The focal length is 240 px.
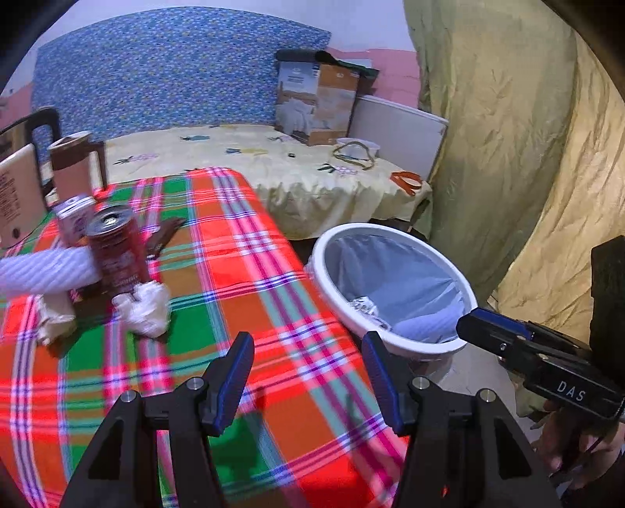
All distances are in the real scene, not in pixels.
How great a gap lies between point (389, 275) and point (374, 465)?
0.328m

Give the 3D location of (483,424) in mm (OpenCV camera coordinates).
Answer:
(53, 46, 49)

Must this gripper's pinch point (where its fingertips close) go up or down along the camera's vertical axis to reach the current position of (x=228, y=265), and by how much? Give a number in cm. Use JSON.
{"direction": "up", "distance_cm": 4.4}

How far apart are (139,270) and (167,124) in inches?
54.23

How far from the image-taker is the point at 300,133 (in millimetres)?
1200

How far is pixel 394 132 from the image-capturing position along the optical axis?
3.530 feet

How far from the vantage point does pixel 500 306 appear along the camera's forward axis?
0.865 m

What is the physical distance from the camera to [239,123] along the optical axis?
1.257m

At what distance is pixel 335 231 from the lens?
34.1cm

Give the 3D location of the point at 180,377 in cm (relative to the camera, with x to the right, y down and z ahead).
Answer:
(-9.6, 7.6, 14.8)

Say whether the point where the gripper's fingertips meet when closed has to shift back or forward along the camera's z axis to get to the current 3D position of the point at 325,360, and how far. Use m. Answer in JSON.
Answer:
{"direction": "forward", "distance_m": 0.058}

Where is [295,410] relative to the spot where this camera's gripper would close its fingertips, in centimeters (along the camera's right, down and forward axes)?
(-1.0, 6.2, 2.1)

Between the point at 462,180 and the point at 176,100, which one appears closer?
the point at 462,180

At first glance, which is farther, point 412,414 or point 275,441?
point 275,441

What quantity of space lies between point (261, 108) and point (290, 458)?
5.462ft

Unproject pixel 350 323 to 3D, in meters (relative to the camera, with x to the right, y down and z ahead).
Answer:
(0.038, 0.047, 0.223)

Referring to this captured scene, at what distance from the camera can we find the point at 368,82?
1.106 meters

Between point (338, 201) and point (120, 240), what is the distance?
0.693 meters

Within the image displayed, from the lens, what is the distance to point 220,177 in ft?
1.372

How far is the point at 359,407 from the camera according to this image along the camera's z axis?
160 mm

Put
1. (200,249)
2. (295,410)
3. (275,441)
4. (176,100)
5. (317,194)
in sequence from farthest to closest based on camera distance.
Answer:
1. (176,100)
2. (317,194)
3. (200,249)
4. (295,410)
5. (275,441)

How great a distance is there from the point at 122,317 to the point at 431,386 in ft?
0.652

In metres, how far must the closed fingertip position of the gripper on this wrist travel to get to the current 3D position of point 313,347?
0.070

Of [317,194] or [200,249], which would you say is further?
[317,194]

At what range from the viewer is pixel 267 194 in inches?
24.60

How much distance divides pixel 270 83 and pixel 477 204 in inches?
53.81

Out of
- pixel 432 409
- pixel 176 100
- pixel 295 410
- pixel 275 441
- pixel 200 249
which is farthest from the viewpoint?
pixel 176 100
